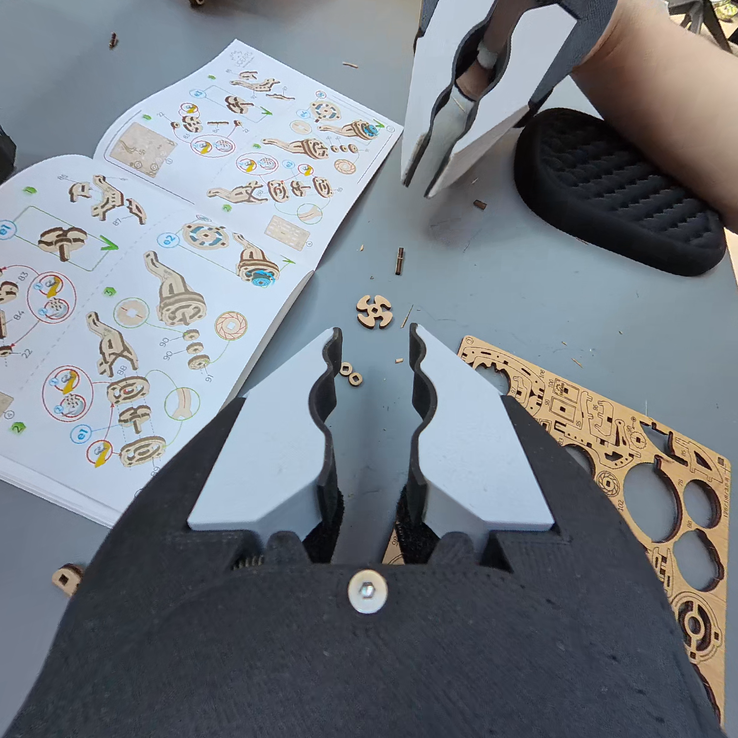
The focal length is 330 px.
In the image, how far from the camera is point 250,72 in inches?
9.44

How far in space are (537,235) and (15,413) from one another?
12.42 inches

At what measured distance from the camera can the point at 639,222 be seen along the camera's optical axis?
0.790ft

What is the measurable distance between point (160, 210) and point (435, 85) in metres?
0.158

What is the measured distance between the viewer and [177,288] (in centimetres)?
16.5

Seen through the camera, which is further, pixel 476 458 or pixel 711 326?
pixel 711 326

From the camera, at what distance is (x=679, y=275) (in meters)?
0.258

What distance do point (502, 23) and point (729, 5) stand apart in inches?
136.06

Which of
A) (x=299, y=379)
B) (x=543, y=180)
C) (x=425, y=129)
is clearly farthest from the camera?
(x=543, y=180)

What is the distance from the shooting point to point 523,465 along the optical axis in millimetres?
74

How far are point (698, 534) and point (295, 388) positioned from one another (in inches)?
9.73

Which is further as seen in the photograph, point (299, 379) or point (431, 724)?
point (299, 379)

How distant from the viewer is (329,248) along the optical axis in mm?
207

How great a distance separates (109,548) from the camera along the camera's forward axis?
0.062m

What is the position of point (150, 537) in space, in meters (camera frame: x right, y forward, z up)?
(-0.040, 0.063, -0.031)

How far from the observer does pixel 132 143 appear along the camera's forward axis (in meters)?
0.194

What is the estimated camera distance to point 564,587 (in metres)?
0.054

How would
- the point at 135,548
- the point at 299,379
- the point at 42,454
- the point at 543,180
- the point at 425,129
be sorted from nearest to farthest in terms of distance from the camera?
the point at 135,548 → the point at 299,379 → the point at 42,454 → the point at 425,129 → the point at 543,180

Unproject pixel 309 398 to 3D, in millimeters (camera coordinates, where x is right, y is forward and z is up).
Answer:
(-16, 95, -8)

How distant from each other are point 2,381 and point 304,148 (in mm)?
205

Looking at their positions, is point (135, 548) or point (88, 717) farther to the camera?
point (135, 548)

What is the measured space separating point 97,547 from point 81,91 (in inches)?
10.30

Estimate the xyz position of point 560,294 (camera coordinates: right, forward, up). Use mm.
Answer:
(136, 230, 53)
